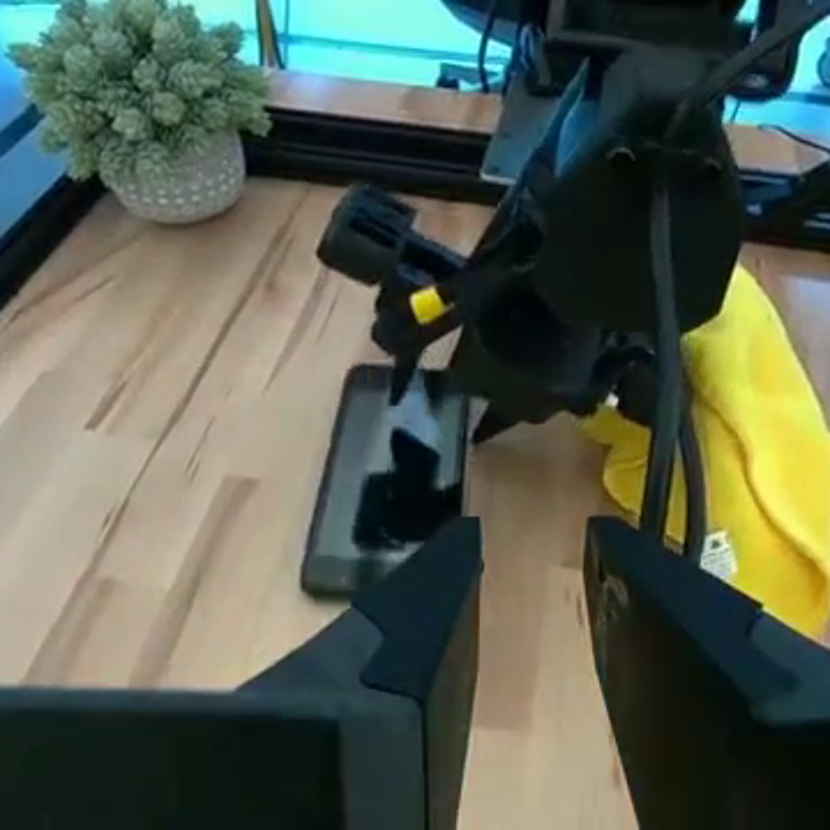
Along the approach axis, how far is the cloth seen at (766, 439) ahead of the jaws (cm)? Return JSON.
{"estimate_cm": 24.9}
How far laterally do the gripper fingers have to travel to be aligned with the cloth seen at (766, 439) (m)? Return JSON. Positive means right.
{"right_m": 0.137}
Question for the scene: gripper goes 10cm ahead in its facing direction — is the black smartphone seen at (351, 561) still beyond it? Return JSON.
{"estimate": true}
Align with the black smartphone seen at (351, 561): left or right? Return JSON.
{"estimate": "left"}
